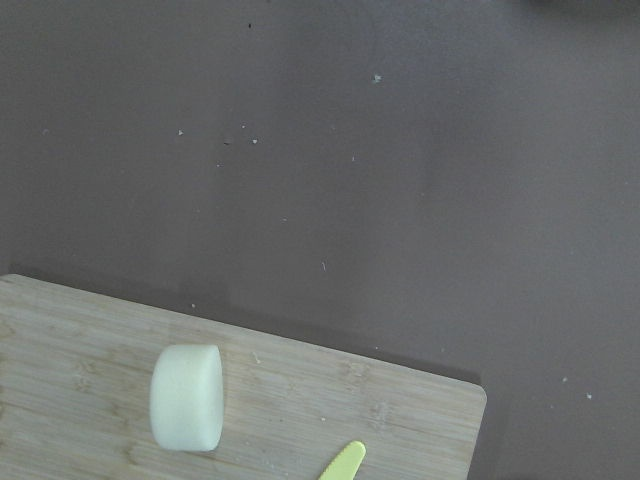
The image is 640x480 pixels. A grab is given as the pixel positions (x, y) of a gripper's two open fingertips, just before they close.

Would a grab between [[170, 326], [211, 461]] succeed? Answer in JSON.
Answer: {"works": true}

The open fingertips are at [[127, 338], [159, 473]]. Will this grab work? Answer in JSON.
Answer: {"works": false, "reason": "slips"}

